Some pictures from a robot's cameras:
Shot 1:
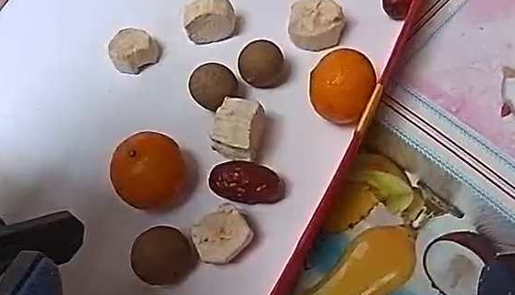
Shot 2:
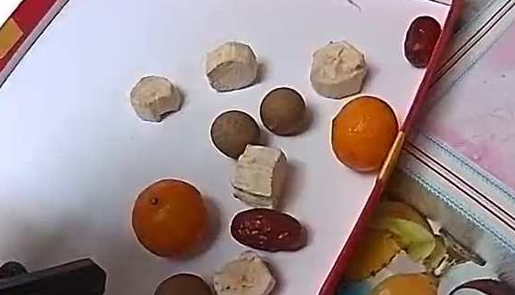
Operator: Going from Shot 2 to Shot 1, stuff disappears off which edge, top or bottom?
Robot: Top
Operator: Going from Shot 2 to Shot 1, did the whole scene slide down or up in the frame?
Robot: Up
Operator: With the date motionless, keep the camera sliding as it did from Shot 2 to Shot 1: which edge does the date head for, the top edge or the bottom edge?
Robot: The top edge
